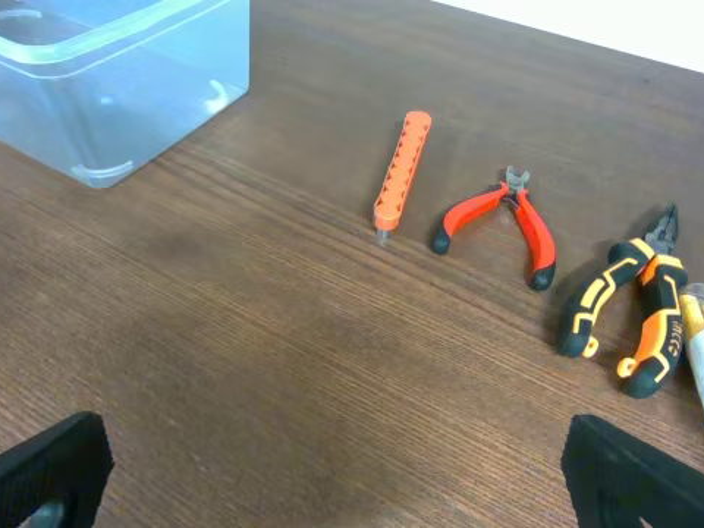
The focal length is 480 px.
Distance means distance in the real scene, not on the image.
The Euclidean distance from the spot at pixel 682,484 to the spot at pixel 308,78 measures 42 centimeters.
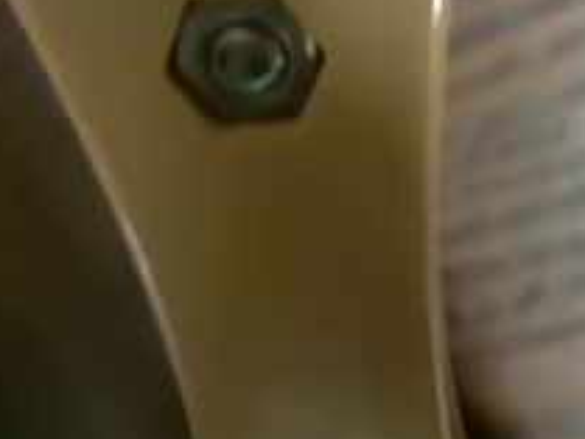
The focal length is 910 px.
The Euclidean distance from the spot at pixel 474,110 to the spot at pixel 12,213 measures 4 centimeters.
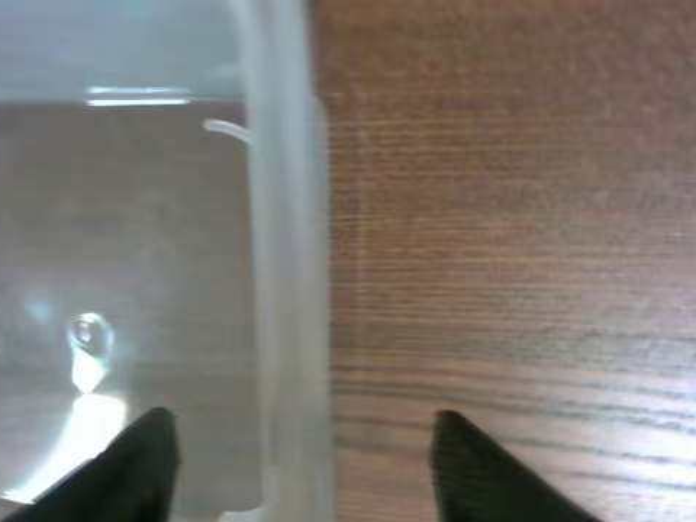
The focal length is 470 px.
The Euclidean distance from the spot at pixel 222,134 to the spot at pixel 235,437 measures 11 centimeters.
